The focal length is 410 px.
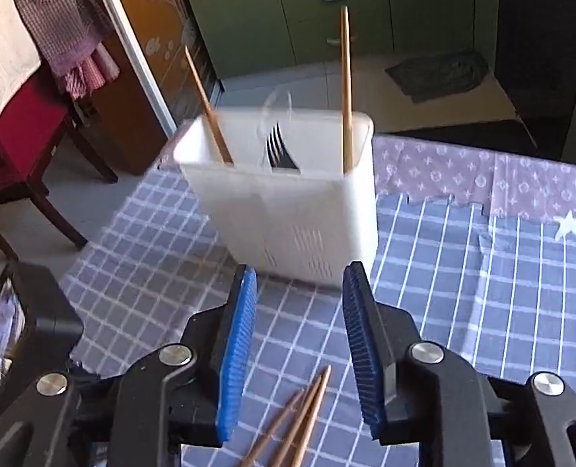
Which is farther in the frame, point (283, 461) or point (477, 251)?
point (477, 251)

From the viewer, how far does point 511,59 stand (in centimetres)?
125.8

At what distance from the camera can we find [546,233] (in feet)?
1.144

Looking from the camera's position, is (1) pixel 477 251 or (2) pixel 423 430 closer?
(2) pixel 423 430

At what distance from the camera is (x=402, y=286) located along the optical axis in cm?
36.0

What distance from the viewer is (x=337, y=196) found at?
0.259m

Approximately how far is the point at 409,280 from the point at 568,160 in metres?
0.988

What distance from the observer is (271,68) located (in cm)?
182.7

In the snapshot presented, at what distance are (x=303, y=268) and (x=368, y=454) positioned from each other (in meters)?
0.170

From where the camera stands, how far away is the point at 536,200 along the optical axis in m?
0.374

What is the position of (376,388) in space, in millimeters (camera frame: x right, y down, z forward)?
(18, 32, 78)

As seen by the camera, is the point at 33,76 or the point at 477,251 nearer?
the point at 477,251

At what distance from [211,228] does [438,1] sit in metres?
1.602

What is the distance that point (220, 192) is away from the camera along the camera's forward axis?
0.301 m

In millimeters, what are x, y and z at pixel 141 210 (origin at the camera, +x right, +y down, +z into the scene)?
(-188, -27, 502)

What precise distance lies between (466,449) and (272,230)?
270 millimetres

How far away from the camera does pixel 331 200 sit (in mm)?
264

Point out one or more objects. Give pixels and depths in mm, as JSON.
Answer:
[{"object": "fork", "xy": [278, 145], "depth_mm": 294}, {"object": "holder", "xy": [291, 201], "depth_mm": 280}]
